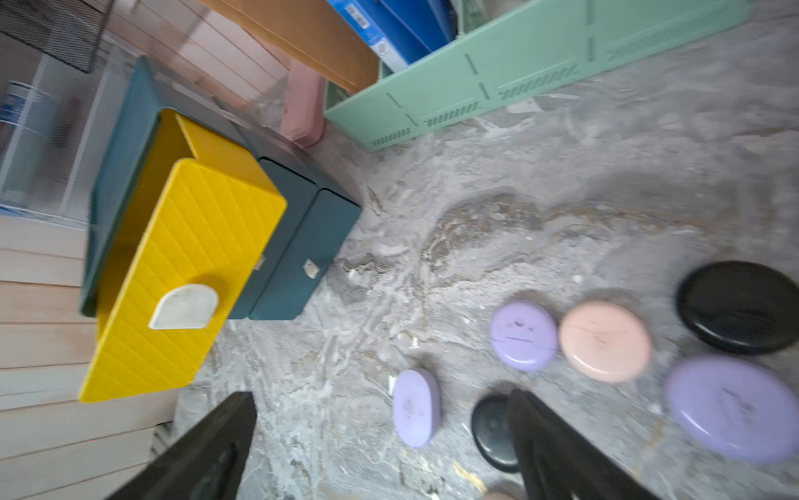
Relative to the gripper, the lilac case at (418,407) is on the right.
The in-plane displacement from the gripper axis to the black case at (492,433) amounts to 82 mm right and 125 mm down.
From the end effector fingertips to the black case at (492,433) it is 164 mm.
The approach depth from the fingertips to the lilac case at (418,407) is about 98 mm.
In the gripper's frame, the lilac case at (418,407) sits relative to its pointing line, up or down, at 139 mm down.
